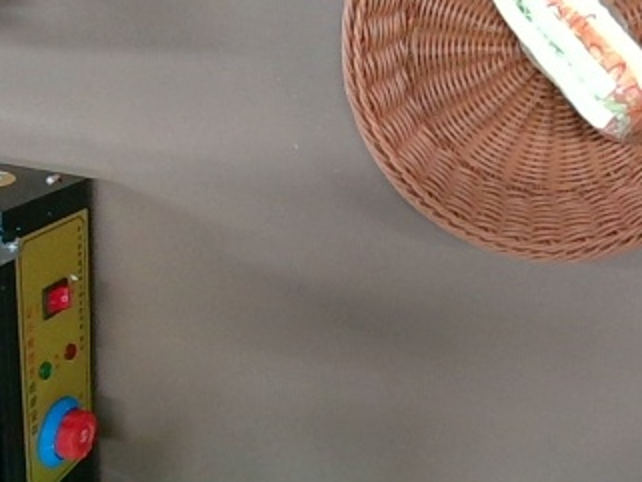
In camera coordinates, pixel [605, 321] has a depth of 59.6cm.
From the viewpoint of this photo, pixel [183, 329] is 69.8cm away.
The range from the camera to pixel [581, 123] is 55.3cm.
